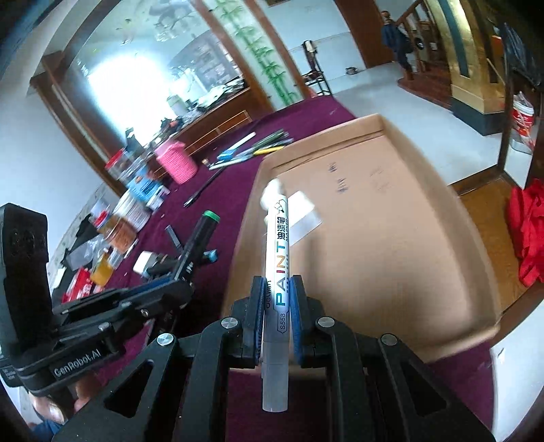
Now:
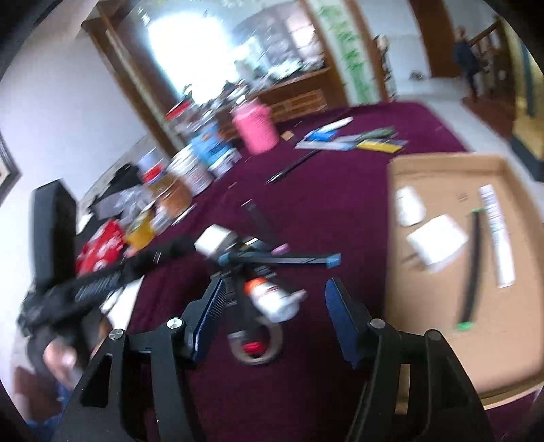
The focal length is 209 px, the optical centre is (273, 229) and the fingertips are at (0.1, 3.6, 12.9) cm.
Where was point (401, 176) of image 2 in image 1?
[276, 169]
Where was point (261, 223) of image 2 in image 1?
[175, 241]
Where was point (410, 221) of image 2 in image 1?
[269, 206]
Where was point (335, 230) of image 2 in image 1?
[228, 232]
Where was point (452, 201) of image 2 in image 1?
[323, 175]
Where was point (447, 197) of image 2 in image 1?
[319, 173]
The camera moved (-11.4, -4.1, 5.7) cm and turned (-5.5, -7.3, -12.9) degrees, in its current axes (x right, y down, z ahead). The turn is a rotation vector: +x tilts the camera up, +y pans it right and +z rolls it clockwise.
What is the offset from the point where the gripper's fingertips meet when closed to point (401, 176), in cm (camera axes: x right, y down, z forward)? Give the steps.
In image 1: (276, 169)
Lens distortion: too large to triangulate
Depth ≈ 26.0 cm
Right of the camera ≈ 18.9 cm
Down from the camera ≈ -7.8 cm
From the fingertips = (right, down, depth) − fingertips = (18.9, -7.8, 26.0) − (0.1, 3.6, 12.9) = (18.8, -11.4, 13.1) cm
If I closed now, would that point be between the fingertips? no
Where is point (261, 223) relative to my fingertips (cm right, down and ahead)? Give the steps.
In image 1: (175, 241)
Lens distortion: too large to triangulate
Depth ≈ 32.3 cm
Right of the camera = (x − centre x) × depth ÷ focal length = (261 − 273) × 32.3 ÷ 209 = -1.9 cm
Down from the camera = (y − centre y) × depth ÷ focal length = (223 − 229) × 32.3 ÷ 209 = -0.9 cm
From the fingertips = (right, down, depth) − fingertips = (-1.9, -0.9, 32.3) − (0.1, 3.6, 12.9) = (-2.0, -4.5, 19.4) cm
If I closed now, would that point be between the fingertips? no
